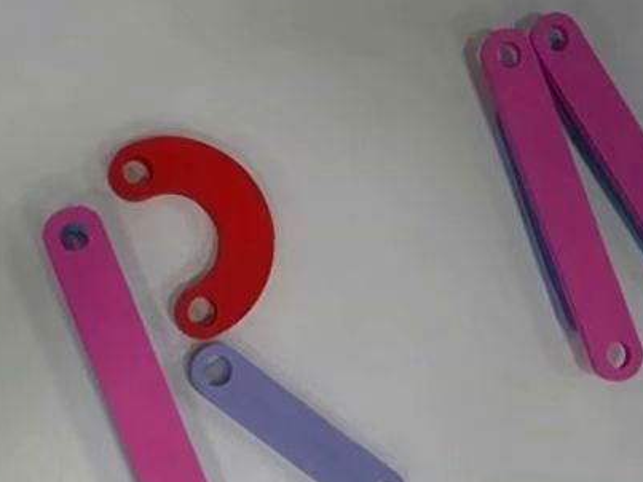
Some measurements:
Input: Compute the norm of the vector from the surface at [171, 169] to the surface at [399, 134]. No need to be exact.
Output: It comes to 8 centimetres.
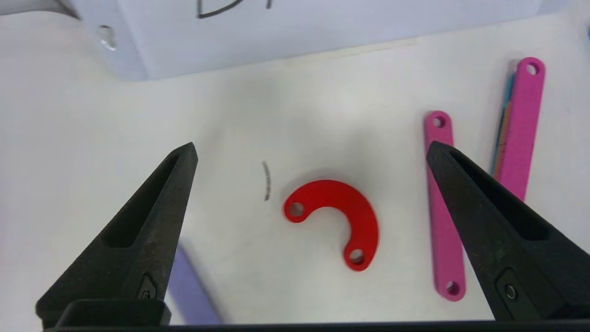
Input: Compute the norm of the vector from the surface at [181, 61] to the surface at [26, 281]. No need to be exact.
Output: It comes to 18 centimetres.
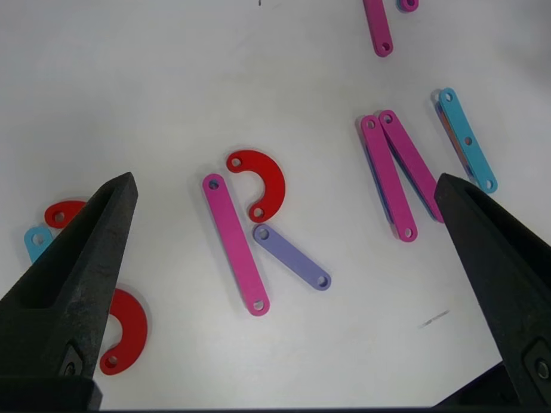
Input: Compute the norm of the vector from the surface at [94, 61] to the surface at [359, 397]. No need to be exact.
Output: It comes to 39 centimetres.
